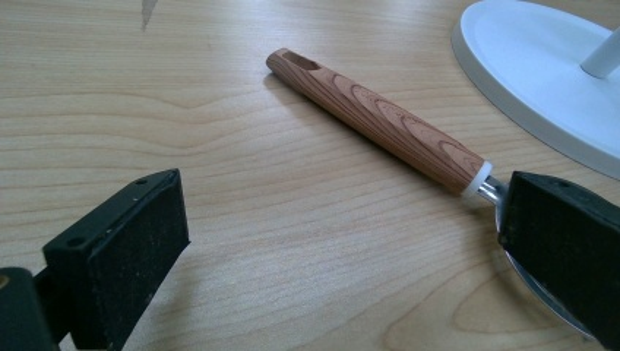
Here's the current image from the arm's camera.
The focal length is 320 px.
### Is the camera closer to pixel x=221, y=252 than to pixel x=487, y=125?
Yes.

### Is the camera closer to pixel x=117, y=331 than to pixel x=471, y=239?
Yes.

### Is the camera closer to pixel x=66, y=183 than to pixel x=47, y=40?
Yes.

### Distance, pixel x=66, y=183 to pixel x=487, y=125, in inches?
Pixel x=66, y=183 and pixel x=487, y=125 are 8 inches apart.

